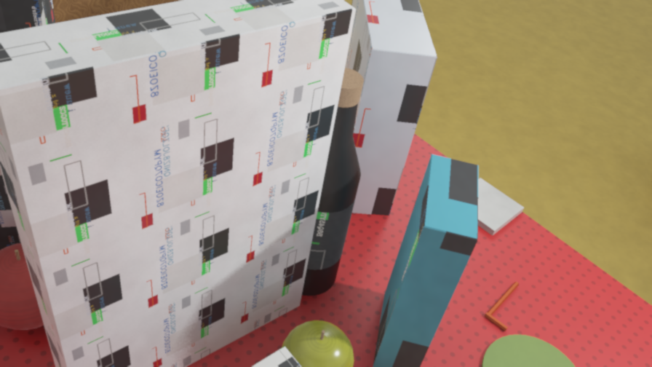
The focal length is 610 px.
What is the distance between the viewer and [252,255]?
476mm

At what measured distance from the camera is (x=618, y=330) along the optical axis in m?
0.617

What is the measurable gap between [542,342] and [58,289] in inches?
17.38

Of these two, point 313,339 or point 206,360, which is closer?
point 313,339

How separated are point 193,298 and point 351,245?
0.230 m

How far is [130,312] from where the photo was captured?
0.423 m

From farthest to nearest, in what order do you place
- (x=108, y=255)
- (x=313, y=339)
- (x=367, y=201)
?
(x=367, y=201), (x=313, y=339), (x=108, y=255)

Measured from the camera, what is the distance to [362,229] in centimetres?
67.2

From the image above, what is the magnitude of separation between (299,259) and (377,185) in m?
0.168

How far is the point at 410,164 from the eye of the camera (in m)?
0.771

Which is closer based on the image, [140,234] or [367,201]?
[140,234]

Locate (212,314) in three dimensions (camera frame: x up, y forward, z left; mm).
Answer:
(-107, 492, 93)

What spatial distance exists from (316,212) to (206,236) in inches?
4.19

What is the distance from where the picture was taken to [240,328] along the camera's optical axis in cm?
53.5

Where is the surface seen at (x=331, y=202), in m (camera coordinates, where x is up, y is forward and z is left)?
(-0.016, 0.509, -0.005)

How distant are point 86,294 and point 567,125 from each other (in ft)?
7.414

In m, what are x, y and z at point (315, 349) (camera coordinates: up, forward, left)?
(-0.133, 0.484, 0.008)

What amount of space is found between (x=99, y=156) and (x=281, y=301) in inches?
10.70

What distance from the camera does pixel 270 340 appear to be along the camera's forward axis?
54.9cm

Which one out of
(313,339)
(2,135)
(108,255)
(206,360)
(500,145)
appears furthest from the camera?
(500,145)

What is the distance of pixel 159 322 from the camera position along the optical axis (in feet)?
1.484

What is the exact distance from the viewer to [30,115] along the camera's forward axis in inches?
11.21
